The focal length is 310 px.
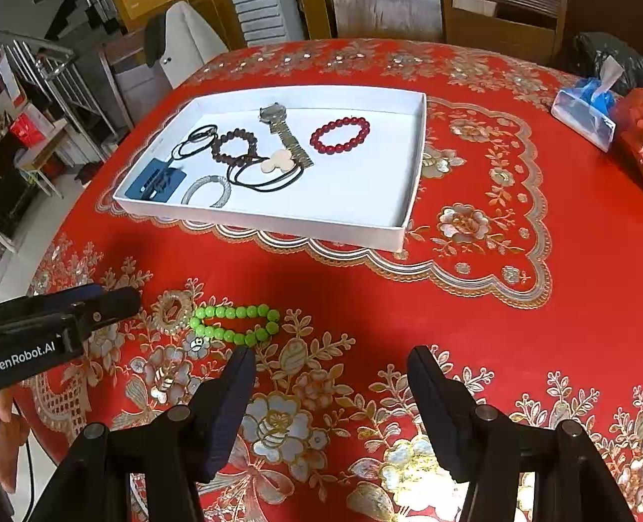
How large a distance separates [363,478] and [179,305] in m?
0.205

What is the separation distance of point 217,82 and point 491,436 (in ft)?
2.074

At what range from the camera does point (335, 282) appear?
24.0 centimetres

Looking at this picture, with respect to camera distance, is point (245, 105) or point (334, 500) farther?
point (245, 105)

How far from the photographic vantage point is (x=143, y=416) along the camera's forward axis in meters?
0.204

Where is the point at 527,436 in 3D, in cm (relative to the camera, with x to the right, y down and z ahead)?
(5.8, 4.9, 6.2)

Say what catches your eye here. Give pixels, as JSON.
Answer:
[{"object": "green bead bracelet", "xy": [236, 322]}]

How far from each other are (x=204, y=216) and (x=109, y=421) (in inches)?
8.60

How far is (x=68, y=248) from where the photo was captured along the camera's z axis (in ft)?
1.105

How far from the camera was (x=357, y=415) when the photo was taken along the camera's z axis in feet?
0.609

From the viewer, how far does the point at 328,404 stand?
19.2 centimetres

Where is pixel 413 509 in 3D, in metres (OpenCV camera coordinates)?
(0.059, 0.160, 0.144)

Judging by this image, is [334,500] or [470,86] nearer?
[334,500]

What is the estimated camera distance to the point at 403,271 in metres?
0.235

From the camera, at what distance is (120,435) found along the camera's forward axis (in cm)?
6.4

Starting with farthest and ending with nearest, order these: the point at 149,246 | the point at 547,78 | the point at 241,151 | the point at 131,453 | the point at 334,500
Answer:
1. the point at 547,78
2. the point at 241,151
3. the point at 149,246
4. the point at 334,500
5. the point at 131,453

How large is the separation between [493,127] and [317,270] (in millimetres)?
281

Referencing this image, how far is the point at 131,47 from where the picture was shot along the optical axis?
0.714 metres
